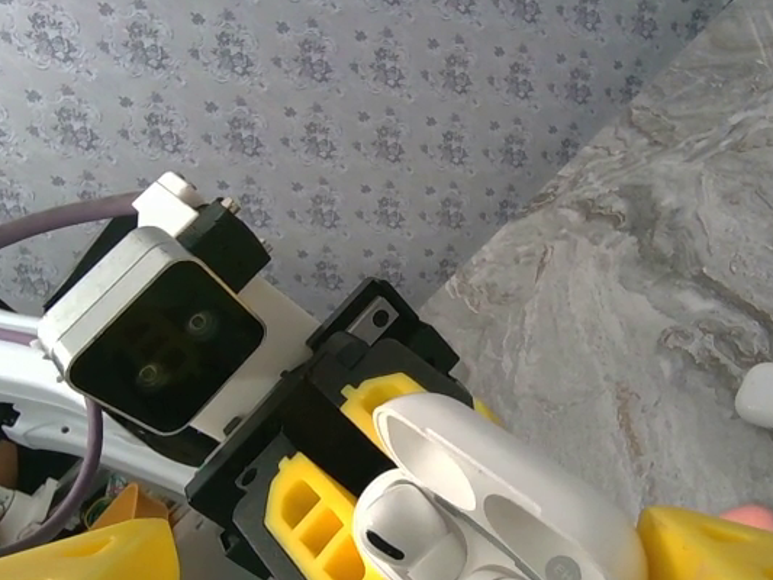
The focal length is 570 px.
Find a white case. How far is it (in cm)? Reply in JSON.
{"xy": [566, 541], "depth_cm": 8.8}
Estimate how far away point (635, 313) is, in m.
0.499
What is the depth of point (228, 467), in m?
0.170
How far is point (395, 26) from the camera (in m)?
0.644
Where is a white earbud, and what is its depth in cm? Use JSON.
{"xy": [409, 534], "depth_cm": 10.8}
